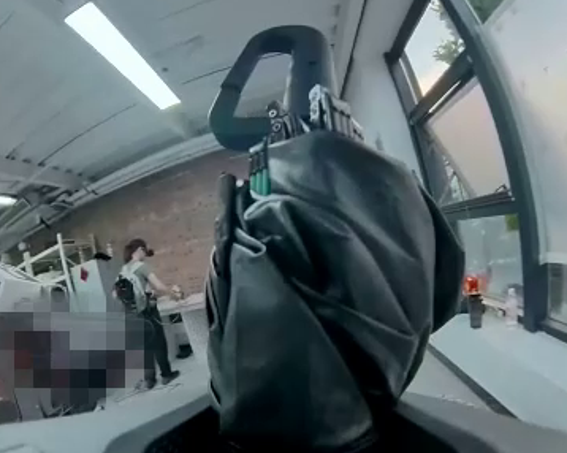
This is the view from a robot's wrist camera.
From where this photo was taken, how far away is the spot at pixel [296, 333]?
Roughly 2.3 in from the viewpoint.
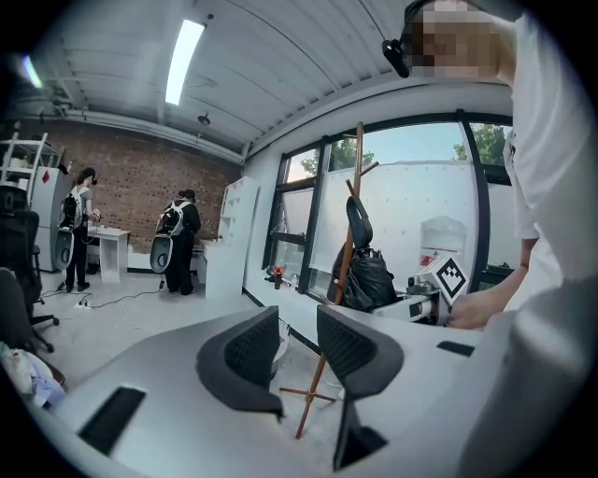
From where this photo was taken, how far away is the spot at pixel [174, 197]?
Roughly 82.6 in from the viewpoint.
